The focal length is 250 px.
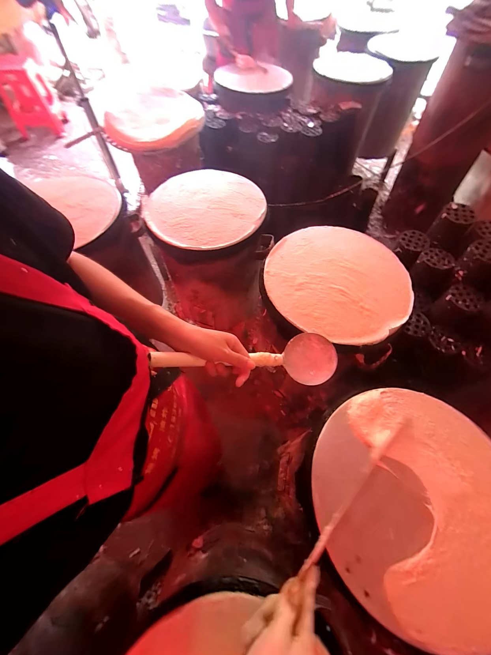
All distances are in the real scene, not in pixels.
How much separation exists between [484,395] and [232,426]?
3.495 ft

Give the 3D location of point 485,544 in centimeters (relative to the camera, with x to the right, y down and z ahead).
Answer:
(39.1, 35.2, 41.4)

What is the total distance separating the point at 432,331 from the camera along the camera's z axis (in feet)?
2.649

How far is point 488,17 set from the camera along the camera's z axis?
3.299ft

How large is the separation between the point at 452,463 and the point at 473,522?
0.086 m

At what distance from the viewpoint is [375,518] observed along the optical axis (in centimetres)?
42.8

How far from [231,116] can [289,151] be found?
0.358m

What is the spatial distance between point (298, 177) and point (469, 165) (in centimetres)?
125.4

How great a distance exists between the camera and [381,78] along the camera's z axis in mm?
1236

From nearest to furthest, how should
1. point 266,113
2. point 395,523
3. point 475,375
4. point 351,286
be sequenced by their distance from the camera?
point 395,523, point 351,286, point 475,375, point 266,113

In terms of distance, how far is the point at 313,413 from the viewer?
3.669 ft

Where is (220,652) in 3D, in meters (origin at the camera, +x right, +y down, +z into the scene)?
(-0.034, 0.431, 0.338)

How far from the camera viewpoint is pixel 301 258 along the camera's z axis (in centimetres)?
68.9

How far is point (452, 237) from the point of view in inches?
33.12

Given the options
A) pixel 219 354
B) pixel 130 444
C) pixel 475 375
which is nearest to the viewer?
pixel 130 444

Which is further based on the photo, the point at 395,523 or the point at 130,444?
the point at 395,523

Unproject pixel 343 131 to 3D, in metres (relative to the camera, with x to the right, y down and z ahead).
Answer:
(0.445, -0.888, 1.155)

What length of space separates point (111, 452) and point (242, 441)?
112.3 centimetres

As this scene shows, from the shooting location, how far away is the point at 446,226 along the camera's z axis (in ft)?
2.727

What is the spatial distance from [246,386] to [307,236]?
0.883 m

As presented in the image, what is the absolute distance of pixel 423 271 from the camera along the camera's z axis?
0.859m

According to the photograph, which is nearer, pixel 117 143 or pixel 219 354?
pixel 219 354

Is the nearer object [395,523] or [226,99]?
[395,523]
